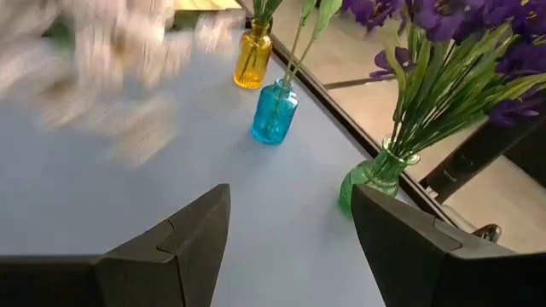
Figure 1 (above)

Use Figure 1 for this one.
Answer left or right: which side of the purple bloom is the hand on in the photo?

left

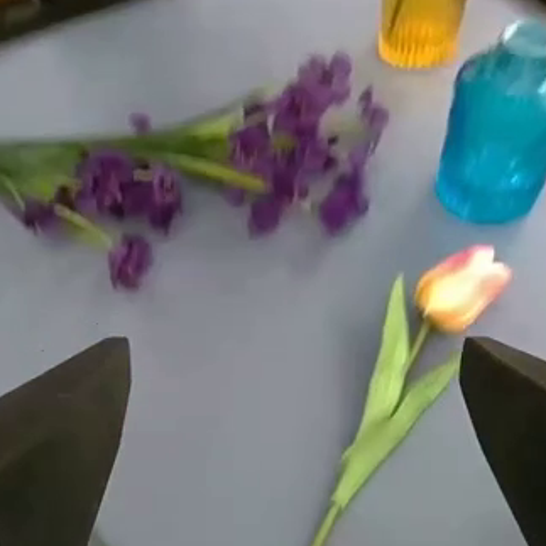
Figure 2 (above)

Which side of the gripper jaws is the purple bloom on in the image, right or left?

left

